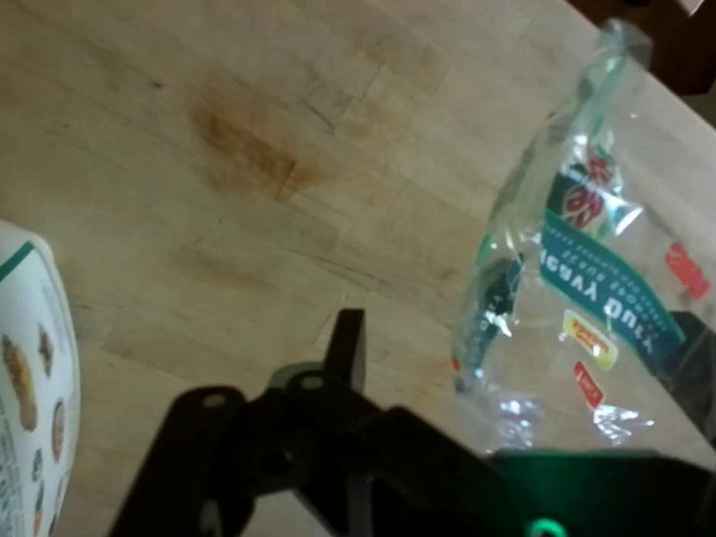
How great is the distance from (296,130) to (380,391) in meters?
0.17

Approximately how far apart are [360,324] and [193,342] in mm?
201

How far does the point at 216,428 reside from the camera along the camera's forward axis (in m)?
0.10

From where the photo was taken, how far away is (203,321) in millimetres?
321

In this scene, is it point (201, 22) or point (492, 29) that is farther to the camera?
point (492, 29)

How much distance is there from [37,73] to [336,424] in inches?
10.12

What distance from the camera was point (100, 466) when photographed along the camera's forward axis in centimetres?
32.9

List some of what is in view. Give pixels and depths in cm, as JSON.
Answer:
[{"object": "light-brown wooden counter", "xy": [186, 239], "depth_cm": 30.8}]

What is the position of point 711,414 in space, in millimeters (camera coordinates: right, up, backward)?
(86, -35, -126)

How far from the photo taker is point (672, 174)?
0.36 metres

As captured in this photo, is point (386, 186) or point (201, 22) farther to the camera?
point (386, 186)

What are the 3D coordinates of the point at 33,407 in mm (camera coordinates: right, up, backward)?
(-120, -52, -215)

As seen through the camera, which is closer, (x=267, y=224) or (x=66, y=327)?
(x=66, y=327)

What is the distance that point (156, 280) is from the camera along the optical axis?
31.0cm

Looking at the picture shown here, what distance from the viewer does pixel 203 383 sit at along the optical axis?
1.082 feet

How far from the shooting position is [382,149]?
0.32 m

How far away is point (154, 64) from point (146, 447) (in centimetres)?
21.4

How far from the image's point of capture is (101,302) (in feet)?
1.01
